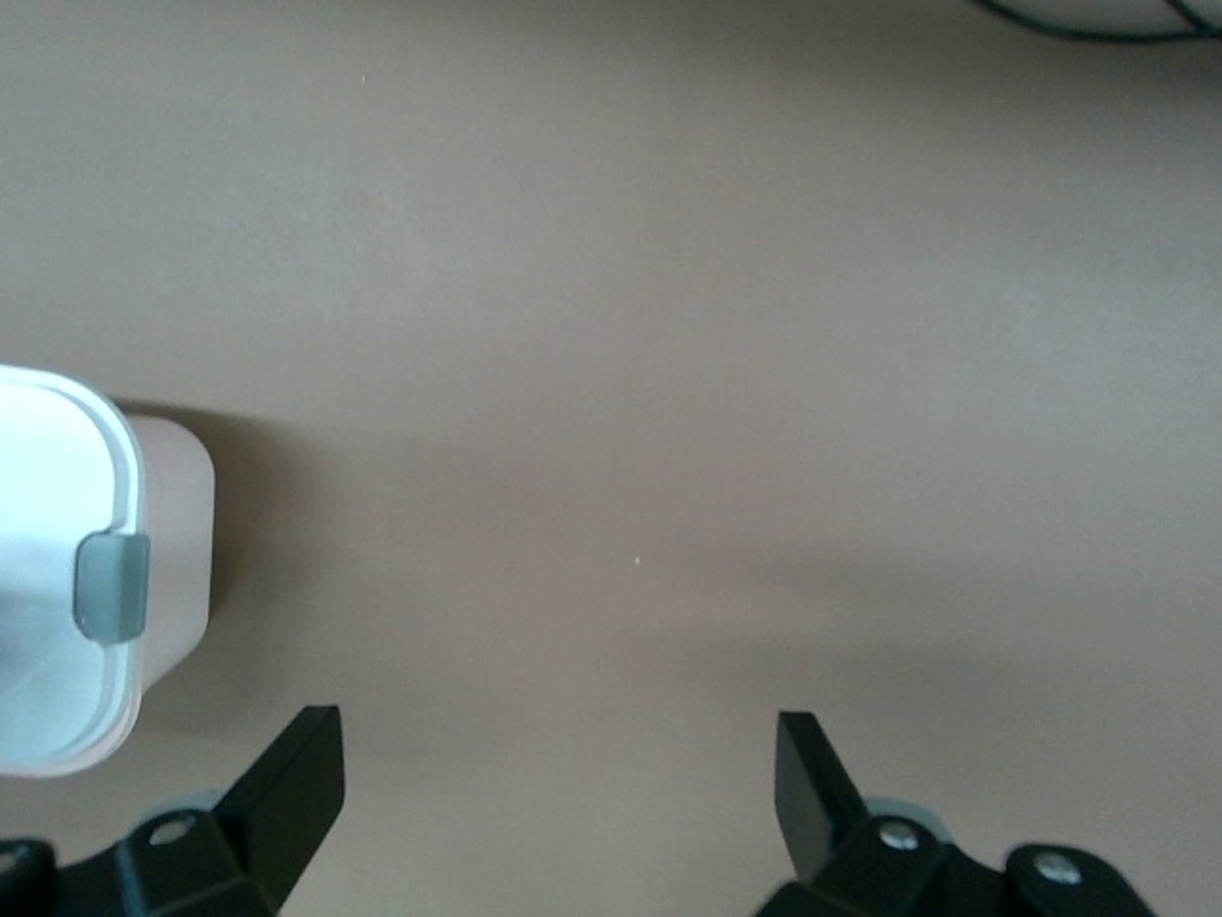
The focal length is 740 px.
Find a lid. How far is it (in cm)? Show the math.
Pixel: (73, 543)
Edge pixels: (74, 383), (74, 770)
Size in pixels = 770 − 383 = 387 px
Physical size ≈ 23.9 cm
Depth = focal length × physical size ÷ size in pixels = 740 × 23.9 ÷ 387 = 45.7 cm
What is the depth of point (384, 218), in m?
0.544
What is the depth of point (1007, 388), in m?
0.565
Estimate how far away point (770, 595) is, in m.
0.587
